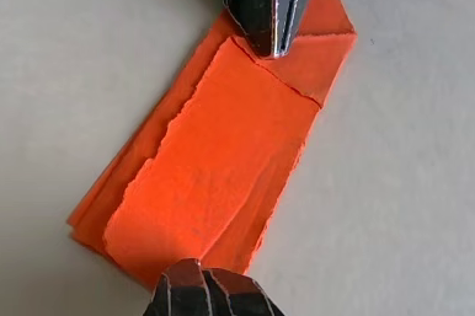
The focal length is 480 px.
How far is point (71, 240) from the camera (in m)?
0.106
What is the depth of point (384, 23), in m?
0.161
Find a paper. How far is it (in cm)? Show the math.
Pixel: (208, 170)
Endpoints: (174, 83), (292, 171)
Size in the image = √((292 − 174)² + (171 − 83)²) = 147 px
Actual size ≈ 4.0 cm
Distance from the camera = focal length × actual size / size in the image = 480 × 4.0 / 147 = 13.1 cm
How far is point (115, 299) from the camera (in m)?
0.104
